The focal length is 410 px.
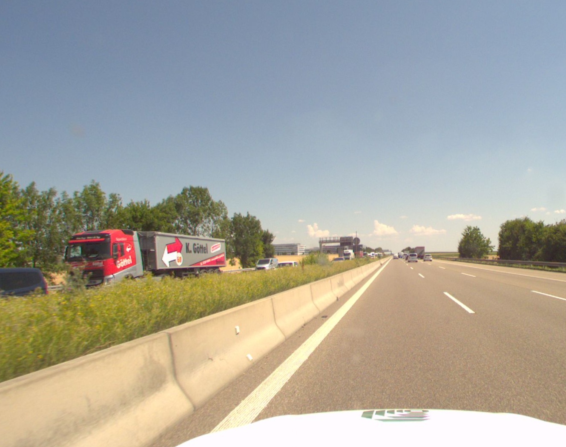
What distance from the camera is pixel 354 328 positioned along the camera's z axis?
8.63 m

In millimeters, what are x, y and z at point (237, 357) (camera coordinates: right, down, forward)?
(-556, 1788, 5793)

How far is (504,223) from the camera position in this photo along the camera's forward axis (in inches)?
2238

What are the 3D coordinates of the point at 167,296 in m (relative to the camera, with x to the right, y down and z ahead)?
(-1.53, 1.04, 6.41)

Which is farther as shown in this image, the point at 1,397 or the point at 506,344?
the point at 506,344

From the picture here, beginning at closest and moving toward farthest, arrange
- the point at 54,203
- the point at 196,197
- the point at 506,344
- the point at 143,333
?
the point at 143,333
the point at 506,344
the point at 54,203
the point at 196,197

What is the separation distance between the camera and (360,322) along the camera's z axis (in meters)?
9.32

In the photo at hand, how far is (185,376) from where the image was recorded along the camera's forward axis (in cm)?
461

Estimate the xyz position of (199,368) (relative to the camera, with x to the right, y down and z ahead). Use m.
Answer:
(-0.87, 1.61, 4.93)

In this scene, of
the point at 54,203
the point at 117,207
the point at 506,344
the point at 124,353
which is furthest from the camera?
the point at 117,207

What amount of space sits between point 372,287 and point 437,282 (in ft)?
14.3

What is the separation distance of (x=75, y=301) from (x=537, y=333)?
7231mm

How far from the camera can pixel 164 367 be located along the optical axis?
433 cm

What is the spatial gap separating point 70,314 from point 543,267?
38.8m

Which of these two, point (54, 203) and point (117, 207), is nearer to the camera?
point (54, 203)

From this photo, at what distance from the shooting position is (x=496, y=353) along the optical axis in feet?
18.5

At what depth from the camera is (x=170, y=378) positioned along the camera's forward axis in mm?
4371

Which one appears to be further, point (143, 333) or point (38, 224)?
point (38, 224)

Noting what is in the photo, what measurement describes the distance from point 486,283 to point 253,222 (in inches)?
2185

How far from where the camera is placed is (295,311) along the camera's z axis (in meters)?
9.29

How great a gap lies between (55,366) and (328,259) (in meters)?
18.1

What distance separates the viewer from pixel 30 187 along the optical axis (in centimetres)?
3433

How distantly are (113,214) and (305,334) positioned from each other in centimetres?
3511
